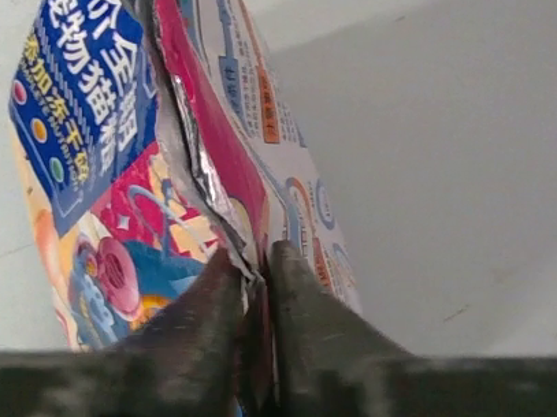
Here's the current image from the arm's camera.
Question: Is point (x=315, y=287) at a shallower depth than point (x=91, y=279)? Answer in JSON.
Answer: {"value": true}

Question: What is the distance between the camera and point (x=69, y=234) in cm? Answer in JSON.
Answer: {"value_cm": 25.7}

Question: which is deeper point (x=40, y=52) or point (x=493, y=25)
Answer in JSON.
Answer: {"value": "point (x=493, y=25)"}

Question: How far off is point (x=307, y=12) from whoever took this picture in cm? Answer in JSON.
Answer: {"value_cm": 47.4}

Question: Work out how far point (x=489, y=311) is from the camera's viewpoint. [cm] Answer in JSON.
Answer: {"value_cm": 45.5}

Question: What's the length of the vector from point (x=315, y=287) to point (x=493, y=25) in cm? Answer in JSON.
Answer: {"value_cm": 46.0}

